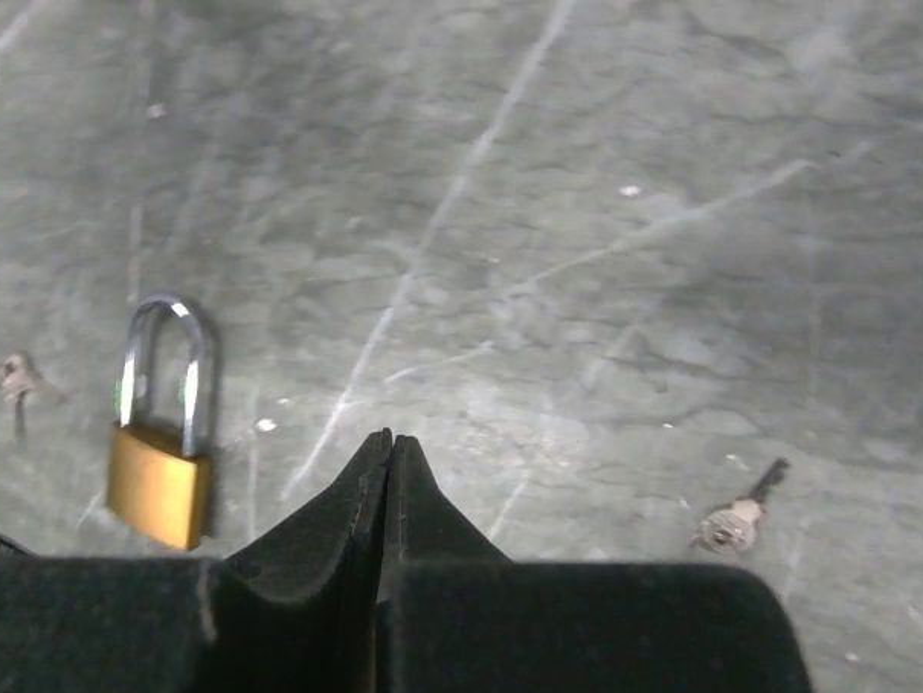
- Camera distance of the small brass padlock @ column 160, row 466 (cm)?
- around 29.5 cm
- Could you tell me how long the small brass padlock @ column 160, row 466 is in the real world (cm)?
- around 11.1 cm
